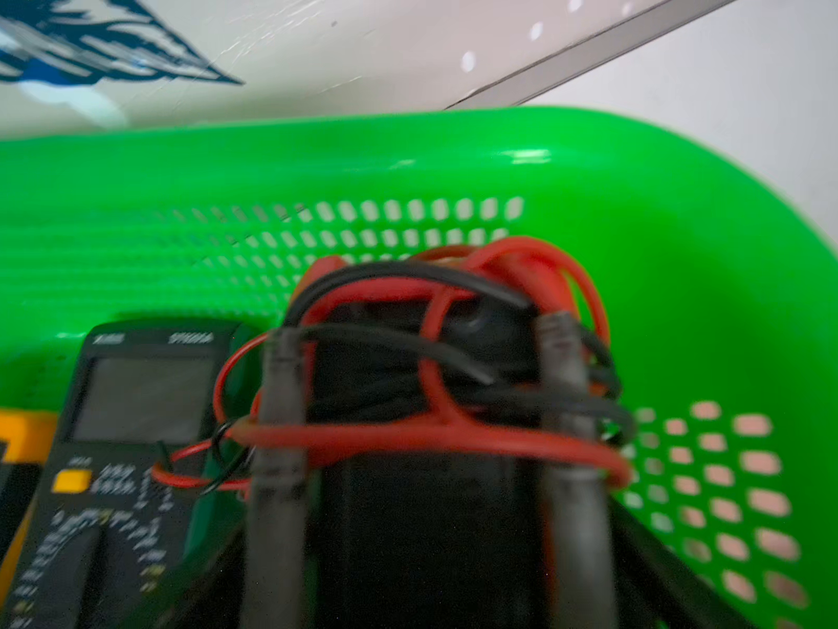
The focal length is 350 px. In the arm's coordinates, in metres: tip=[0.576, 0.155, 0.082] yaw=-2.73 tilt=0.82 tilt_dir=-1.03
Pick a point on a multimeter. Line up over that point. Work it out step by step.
Multimeter: at (117, 527)
Where the gripper would land: (444, 493)
Error right in the picture ≈ -0.127 m
Error up in the picture ≈ -0.013 m
Picture right, in the arm's axes = (cos(yaw), sin(yaw)) = (cos(-2.73), sin(-2.73)) = (-0.916, -0.400)
Picture up, in the arm's axes = (-sin(yaw), cos(yaw)) = (0.400, -0.916)
Move = error right × picture right + error up × picture up = -0.127 × (-0.916, -0.400) + (-0.013) × (0.400, -0.916) = (0.111, 0.063) m
Goal = tip + move = (0.576, 0.155) + (0.111, 0.063) = (0.687, 0.218) m
Length of the move = √(0.111² + 0.063²) = 0.128 m
Lined up to begin with (within 0.02 m)? 0.128 ≥ 0.02, so no
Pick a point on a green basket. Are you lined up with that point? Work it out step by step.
Green basket: at (78, 232)
Where the gripper would land: (444, 493)
Error right in the picture ≈ -0.126 m
Error up in the picture ≈ 0.081 m
Picture right, in the arm's axes = (cos(yaw), sin(yaw)) = (cos(-2.73), sin(-2.73)) = (-0.916, -0.400)
Picture up, in the arm's axes = (-sin(yaw), cos(yaw)) = (0.400, -0.916)
Move = error right × picture right + error up × picture up = -0.126 × (-0.916, -0.400) + 0.081 × (0.400, -0.916) = (0.148, -0.024) m
Goal = tip + move = (0.576, 0.155) + (0.148, -0.024) = (0.724, 0.131) m
Length of the move = √(0.148² + (-0.024)²) = 0.150 m
Lined up (within 0.02 m)? 0.150 ≥ 0.02, so no
